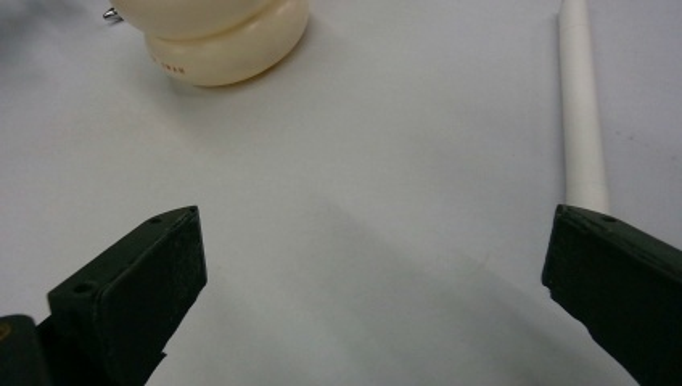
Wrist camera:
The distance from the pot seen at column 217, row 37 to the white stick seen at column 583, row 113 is 174 millimeters.
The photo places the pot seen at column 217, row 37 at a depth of 179 millimeters.
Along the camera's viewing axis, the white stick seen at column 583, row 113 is 145 millimeters out.
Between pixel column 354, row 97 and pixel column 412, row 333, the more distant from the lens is pixel column 354, row 97.
